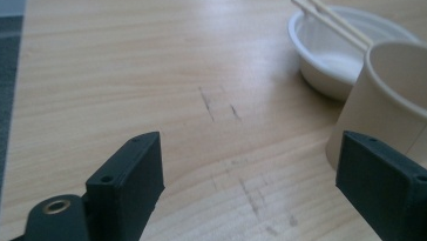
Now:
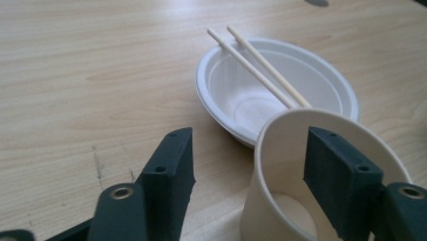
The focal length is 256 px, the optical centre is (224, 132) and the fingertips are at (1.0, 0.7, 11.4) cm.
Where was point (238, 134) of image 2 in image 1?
[330, 72]
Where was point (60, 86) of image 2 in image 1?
[166, 44]
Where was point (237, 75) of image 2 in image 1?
[314, 39]
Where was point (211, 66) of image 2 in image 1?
[297, 26]
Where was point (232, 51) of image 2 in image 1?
[316, 14]
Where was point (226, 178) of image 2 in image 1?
[309, 117]
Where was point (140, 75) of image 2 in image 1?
[226, 39]
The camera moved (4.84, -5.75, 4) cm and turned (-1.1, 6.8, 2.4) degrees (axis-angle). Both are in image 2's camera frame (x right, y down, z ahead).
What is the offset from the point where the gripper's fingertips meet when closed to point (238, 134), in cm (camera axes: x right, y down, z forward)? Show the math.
Match in image 1: (330, 72)
Lens distortion: small
Corrected for the turn = (330, 72) rotated by (1.1, -6.8, -2.4) degrees = (294, 66)
Parallax in y = 66 − 134 = -68 px
Pixels from centre = 66 − 132 = -66 px
Depth = (focal length × move down − pixels from centre × move ahead) / parallax = (256 × (-5.75) − (-66) × 4) / (-68) = (-1472 − (-264)) / (-68) = -1208 / (-68) = 17.8 cm
Right of the camera = (x − centre x) × depth / focal length = (238 − 224) × 17.8 / 256 = 1.0 cm
Down from the camera = (y − centre y) × depth / focal length = (134 − 132) × 17.8 / 256 = 0.1 cm
Offset = (right, down, depth) − fingertips = (1.0, 0.1, 17.8) − (1.0, 0.7, 11.4) = (0.0, -0.6, 6.4) cm
Is that point where the fingertips would close? no
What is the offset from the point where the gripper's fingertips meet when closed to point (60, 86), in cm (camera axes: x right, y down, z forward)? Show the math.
Match in image 1: (166, 44)
Lens distortion: small
Corrected for the turn = (166, 44) rotated by (1.1, -6.8, -2.4) degrees = (129, 38)
Parallax in x = 129 − 60 = 69 px
Pixels from centre = 129 − 224 = -95 px
Depth = (focal length × move right − pixels from centre × move ahead) / parallax = (256 × 4.84 − (-95) × 4) / 69 = (1239.04 − (-380)) / 69 = 1619.04 / 69 = 23.5 cm
Right of the camera ≈ -15.3 cm
Down from the camera ≈ -4.3 cm
Offset = (right, down, depth) − fingertips = (-15.3, -4.3, 23.5) − (1.0, 0.7, 11.4) = (-16.3, -5.0, 12.1) cm
Is that point where the fingertips would close? no
